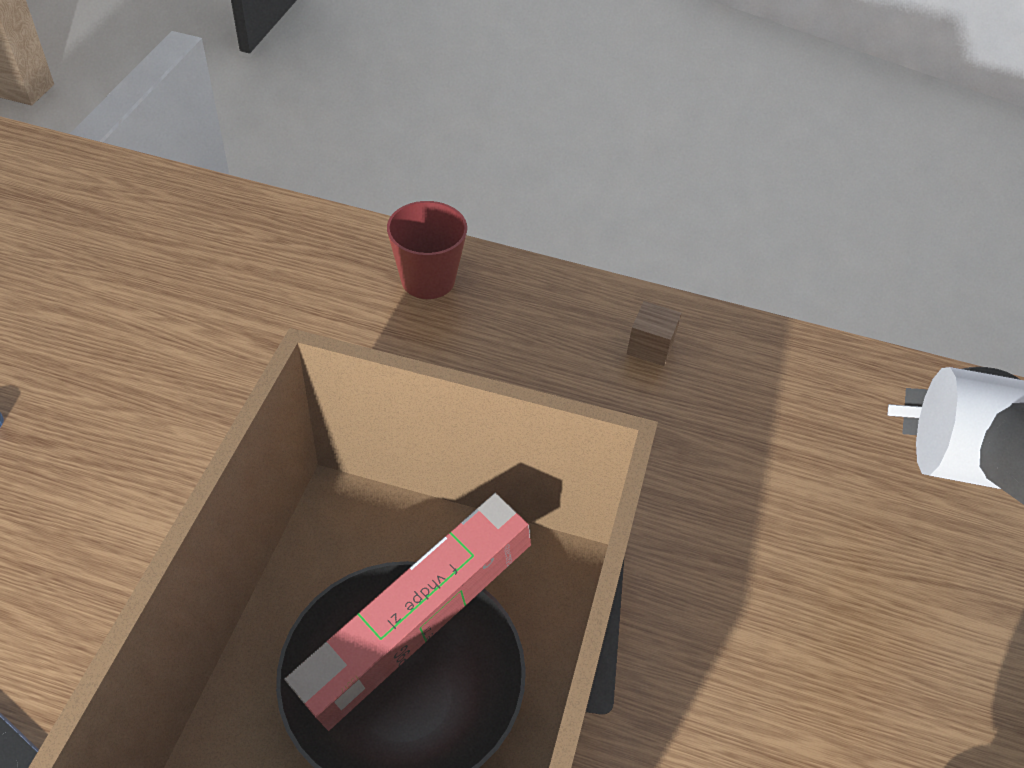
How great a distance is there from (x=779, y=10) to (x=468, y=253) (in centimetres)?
216.2

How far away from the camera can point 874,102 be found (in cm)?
271.4

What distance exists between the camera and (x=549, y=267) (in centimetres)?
112.3

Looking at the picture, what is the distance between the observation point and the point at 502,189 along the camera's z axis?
2.41 metres

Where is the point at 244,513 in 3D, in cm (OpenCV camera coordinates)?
(-20.6, 10.0, 78.8)

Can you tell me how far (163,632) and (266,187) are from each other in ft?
2.06

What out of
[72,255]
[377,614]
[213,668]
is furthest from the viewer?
[72,255]

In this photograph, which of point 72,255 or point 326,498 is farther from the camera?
point 72,255

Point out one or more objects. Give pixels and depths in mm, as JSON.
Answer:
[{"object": "bowl", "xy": [418, 699], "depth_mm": 797}, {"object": "cup", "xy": [427, 236], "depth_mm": 1094}]

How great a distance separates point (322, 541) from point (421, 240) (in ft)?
1.19

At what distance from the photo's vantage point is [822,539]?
3.009 feet

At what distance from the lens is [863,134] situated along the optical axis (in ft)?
8.60

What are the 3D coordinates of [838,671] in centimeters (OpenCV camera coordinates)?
(26.6, 23.5, 83.7)

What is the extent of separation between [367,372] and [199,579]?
0.20m

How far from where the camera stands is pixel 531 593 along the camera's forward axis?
86.4 centimetres

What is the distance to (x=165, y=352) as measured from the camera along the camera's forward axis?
3.338 ft

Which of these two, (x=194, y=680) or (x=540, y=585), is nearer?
(x=194, y=680)

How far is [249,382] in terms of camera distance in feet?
3.28
